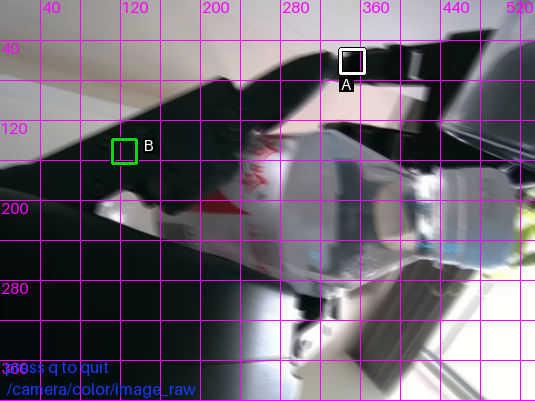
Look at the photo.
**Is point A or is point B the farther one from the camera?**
Point A

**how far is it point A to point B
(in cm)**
23.6 centimeters

